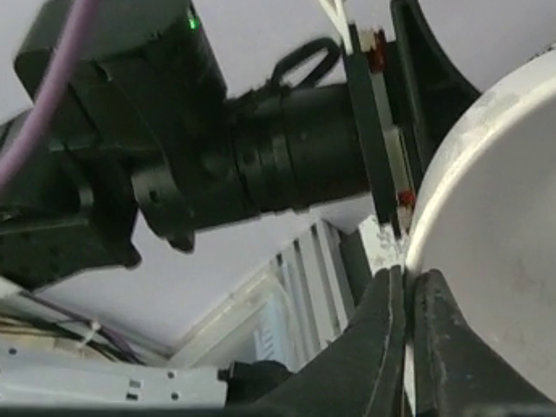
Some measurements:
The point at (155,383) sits 54.8cm from the camera.
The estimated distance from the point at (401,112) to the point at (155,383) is 33.7cm.
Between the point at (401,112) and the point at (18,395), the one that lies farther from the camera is the point at (18,395).
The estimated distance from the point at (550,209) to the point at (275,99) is 17.4cm.
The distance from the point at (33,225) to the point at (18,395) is 23.0cm.
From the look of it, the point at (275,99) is 32.2cm from the camera.
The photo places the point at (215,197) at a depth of 32.4cm.
